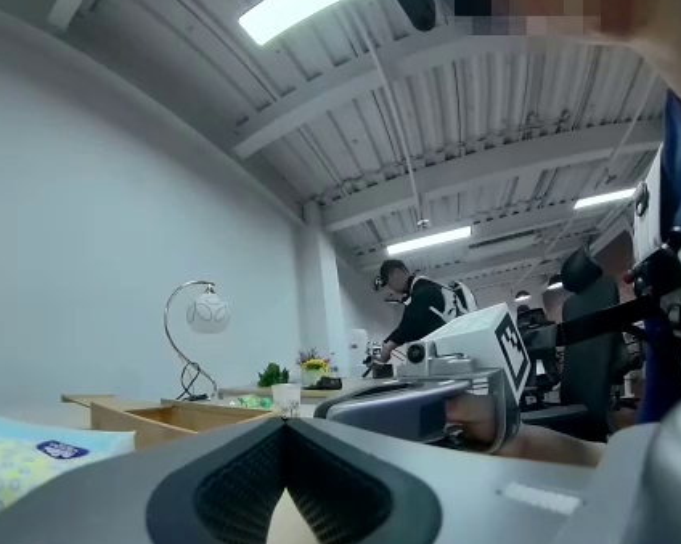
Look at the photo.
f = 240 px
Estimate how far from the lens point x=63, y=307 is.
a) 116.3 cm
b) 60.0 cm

b) 60.0 cm

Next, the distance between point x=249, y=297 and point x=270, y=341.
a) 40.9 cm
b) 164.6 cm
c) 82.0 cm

a) 40.9 cm

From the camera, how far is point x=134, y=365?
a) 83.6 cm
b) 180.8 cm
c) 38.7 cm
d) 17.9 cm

a) 83.6 cm

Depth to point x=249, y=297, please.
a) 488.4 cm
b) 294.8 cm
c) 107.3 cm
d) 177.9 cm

d) 177.9 cm

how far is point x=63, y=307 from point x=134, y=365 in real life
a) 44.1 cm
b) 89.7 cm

a) 44.1 cm

